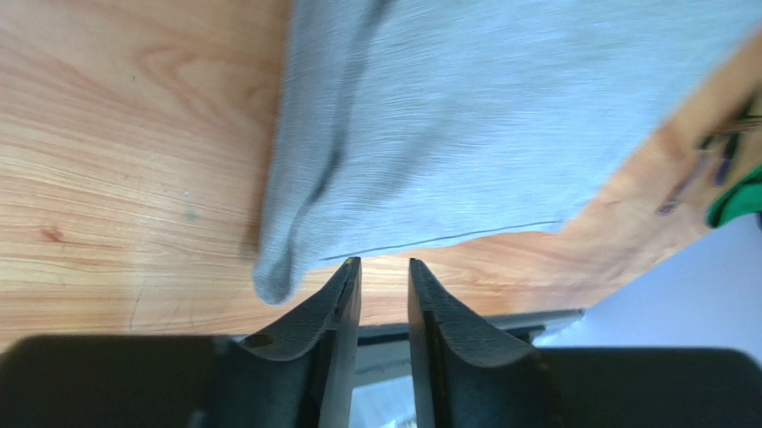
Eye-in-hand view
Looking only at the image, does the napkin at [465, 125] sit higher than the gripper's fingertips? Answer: yes
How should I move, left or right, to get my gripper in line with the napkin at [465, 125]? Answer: right
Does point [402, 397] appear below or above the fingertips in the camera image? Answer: below
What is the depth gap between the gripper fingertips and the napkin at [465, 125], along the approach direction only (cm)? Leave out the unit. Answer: 7.1
